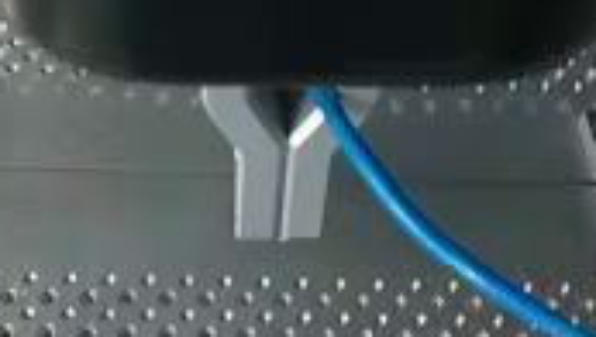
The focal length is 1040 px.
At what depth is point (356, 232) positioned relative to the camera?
57.1cm

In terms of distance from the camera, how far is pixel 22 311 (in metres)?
0.513

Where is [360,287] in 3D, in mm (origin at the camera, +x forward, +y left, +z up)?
(551, -32, -62)

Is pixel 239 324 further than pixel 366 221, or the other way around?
pixel 366 221

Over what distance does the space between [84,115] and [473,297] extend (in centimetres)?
23.6

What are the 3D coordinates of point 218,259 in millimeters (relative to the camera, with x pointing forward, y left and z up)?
(548, 42, -48)

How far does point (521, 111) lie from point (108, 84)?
0.806ft

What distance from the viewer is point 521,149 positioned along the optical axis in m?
0.620

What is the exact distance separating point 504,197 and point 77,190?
9.36 inches

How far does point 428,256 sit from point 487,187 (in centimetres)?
6.1

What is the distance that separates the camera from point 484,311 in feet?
1.821

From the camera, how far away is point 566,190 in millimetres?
609

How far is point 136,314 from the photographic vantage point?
0.522 meters

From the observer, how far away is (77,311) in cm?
51.8

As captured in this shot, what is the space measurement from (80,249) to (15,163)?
0.216 feet

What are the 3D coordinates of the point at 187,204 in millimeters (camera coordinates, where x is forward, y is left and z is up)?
(564, 60, -20)

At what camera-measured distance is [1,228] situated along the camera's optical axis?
21.16 inches

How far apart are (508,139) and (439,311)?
4.98 inches

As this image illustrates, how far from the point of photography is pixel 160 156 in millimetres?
580
